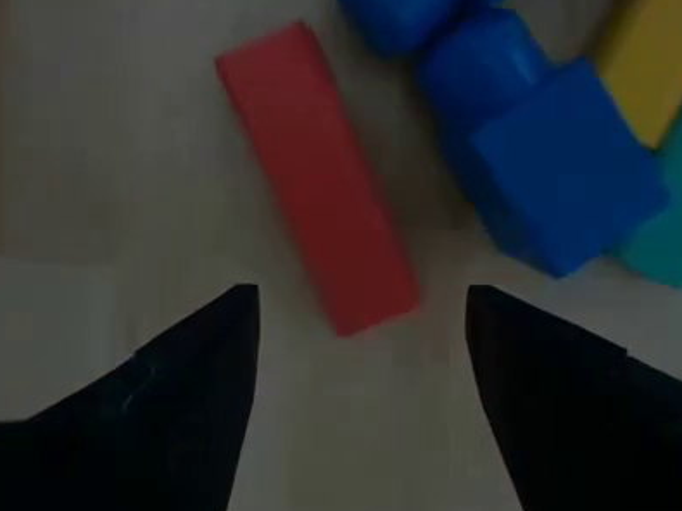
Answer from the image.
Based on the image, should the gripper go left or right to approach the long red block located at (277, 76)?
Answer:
left
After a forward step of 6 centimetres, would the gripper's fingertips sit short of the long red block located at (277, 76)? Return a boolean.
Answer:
False
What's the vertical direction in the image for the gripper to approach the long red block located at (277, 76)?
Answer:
up
